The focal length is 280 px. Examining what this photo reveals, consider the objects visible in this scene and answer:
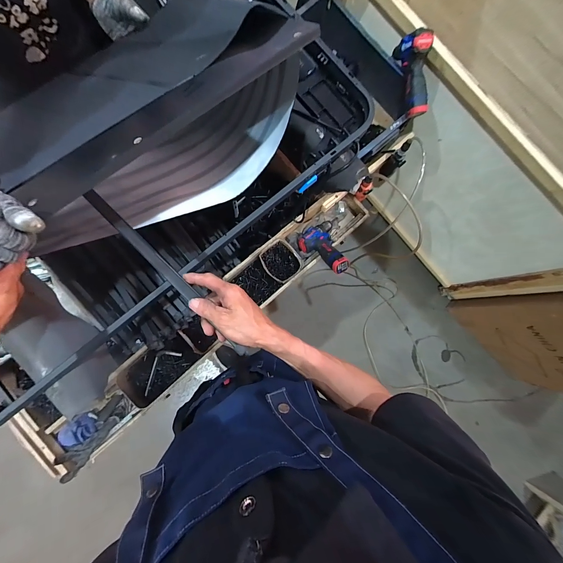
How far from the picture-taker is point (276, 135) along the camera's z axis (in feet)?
1.802

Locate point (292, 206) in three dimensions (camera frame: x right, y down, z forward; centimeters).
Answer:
(3.7, -24.8, 91.4)

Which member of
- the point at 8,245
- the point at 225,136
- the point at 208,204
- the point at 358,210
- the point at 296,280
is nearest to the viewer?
the point at 8,245

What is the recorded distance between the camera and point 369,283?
5.243ft

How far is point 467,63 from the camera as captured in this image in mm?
1202

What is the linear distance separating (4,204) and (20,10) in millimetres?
466

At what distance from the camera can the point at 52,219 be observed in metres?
0.537

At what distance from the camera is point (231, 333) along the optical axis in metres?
0.388

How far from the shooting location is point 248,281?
88.6 centimetres

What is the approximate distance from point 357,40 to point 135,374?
4.023ft

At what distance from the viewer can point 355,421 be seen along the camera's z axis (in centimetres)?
32.2

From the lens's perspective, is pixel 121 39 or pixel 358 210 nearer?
pixel 121 39

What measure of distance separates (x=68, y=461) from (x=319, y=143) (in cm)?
110.5

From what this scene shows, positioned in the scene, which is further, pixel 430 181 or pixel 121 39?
pixel 430 181

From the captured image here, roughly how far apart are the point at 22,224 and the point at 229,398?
1.117 feet

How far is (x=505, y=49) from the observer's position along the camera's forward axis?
1.022 meters

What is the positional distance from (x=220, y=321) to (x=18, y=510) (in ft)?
6.173

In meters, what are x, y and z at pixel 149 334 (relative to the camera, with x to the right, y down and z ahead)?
(-0.343, 0.138, 0.726)

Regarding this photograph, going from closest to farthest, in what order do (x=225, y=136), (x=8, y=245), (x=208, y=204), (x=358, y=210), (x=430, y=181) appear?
1. (x=8, y=245)
2. (x=208, y=204)
3. (x=225, y=136)
4. (x=358, y=210)
5. (x=430, y=181)

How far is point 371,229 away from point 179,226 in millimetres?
1209

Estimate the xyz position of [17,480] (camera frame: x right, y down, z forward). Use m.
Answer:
(-1.325, 1.000, 1.400)

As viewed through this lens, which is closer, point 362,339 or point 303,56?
point 303,56

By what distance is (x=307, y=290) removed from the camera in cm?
154.5
